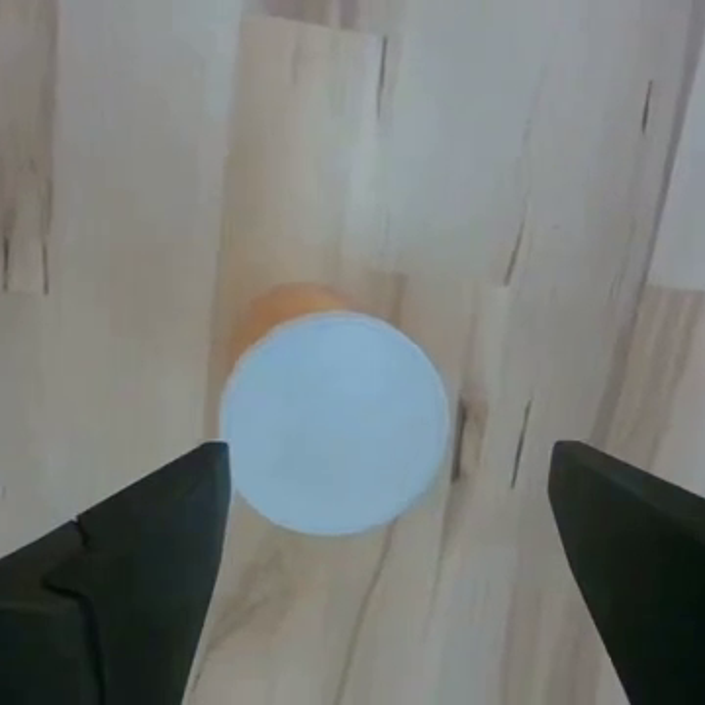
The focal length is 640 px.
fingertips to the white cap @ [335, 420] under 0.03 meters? yes
